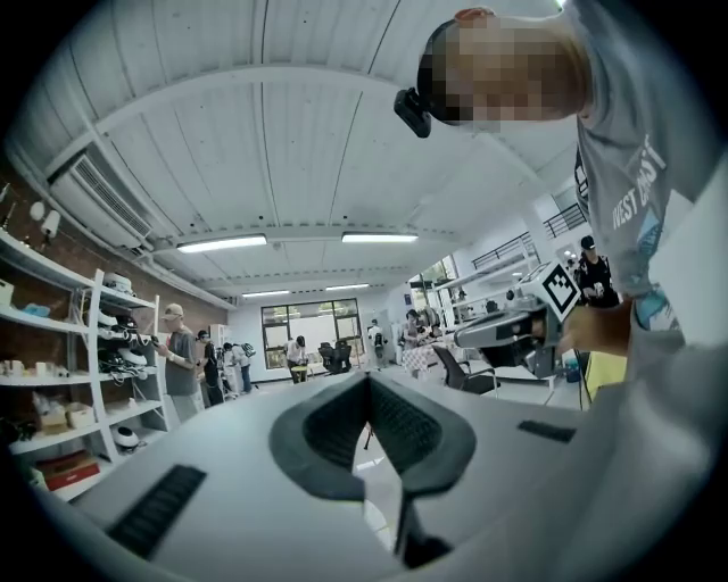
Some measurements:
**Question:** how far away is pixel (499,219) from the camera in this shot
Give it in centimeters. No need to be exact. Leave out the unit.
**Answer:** 297

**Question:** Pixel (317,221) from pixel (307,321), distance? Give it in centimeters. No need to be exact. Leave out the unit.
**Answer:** 352

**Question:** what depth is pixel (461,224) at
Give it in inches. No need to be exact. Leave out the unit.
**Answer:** 120

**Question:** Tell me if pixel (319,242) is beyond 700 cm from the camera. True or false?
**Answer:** false

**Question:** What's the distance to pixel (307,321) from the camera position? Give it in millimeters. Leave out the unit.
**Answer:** 5059

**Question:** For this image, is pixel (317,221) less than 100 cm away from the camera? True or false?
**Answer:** false

